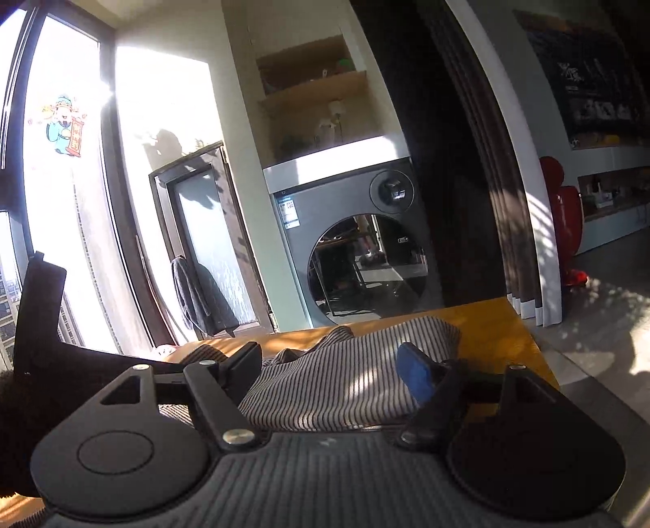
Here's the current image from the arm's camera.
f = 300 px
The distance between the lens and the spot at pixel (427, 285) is 132 cm.
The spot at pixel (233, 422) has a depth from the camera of 6 cm.
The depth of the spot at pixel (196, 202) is 138 cm.
